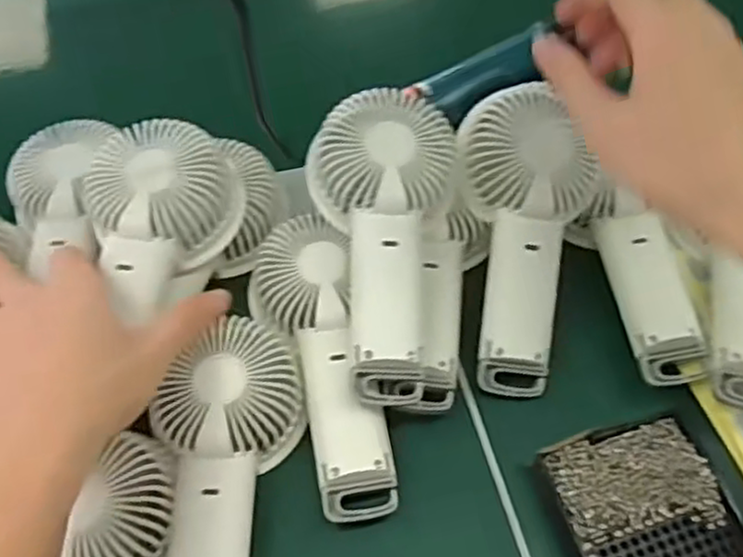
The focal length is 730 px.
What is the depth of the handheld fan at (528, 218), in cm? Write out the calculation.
Opposite edges: (518, 84), (542, 394)
Actual span ~ 18.5 cm
Apparent span = sqrt((542 - 518)**2 + (394 - 84)**2) = 311 px
Distance from the camera = focal length * actual span / apparent span = 730 * 18.5 / 311 = 43.4 cm
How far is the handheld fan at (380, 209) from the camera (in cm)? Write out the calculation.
Opposite edges: (402, 89), (358, 398)
Actual span ~ 17.9 cm
Apparent span = sqrt((402 - 358)**2 + (398 - 89)**2) = 312 px
Distance from the camera = focal length * actual span / apparent span = 730 * 17.9 / 312 = 41.9 cm
